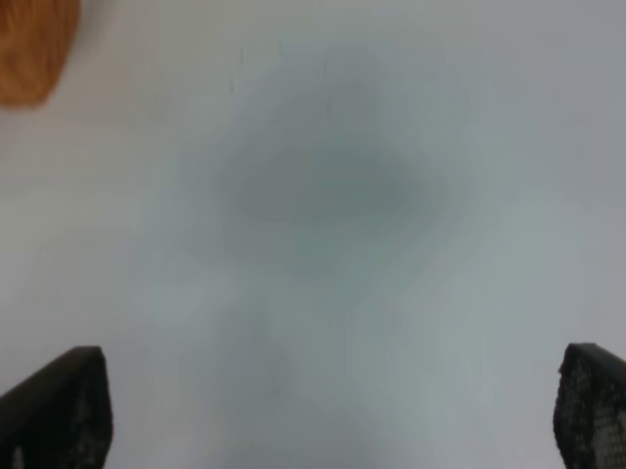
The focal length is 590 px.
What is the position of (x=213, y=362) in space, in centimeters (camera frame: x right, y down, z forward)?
(-6.2, 7.7, 36.5)

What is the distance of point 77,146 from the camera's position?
0.432m

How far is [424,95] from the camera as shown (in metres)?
0.459

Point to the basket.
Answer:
(29, 50)

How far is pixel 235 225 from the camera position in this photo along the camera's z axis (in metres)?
0.408

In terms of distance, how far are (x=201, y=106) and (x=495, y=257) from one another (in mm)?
240

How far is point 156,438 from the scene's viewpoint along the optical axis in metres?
0.342

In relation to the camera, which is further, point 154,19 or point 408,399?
point 154,19

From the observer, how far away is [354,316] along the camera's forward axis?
0.380 m

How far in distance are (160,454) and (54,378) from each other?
0.258 metres

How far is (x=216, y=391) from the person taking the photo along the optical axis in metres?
0.357

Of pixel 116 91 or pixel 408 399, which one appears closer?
pixel 408 399

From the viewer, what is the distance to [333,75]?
466mm

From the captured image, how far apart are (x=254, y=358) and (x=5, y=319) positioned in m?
0.157

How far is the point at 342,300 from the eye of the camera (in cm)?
38.5

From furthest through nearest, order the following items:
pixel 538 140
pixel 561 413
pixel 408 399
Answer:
pixel 538 140 → pixel 408 399 → pixel 561 413

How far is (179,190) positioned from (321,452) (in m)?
0.200

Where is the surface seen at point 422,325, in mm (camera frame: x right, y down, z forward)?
(68, 57, 378)
